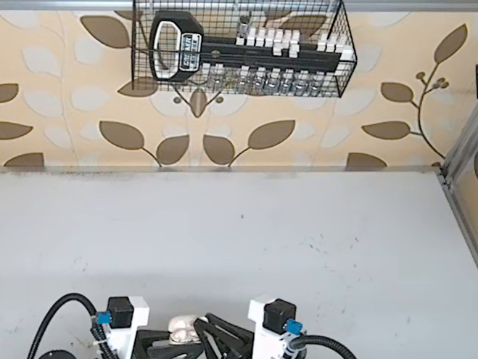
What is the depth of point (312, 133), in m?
1.19
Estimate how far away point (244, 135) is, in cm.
119.2
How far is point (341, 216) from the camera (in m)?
1.14
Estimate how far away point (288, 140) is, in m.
1.20
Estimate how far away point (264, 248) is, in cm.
108.3
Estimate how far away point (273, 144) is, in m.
1.21
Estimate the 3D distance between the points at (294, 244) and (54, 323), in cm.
55.2
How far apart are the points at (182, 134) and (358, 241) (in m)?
0.44
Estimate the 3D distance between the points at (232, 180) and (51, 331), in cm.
63.4
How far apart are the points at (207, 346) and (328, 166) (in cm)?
71.3
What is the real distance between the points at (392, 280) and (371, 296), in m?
0.05
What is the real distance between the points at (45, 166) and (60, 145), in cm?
8.2
